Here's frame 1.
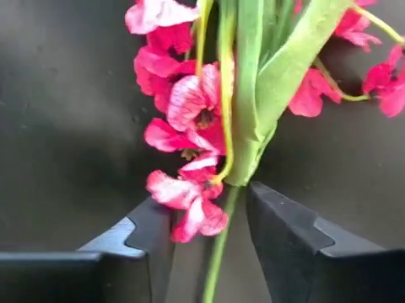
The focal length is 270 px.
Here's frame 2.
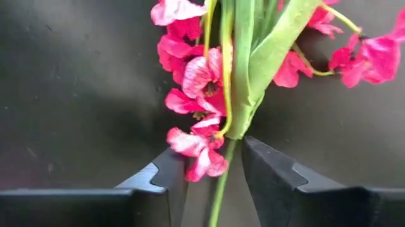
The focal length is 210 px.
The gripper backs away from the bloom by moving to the left.
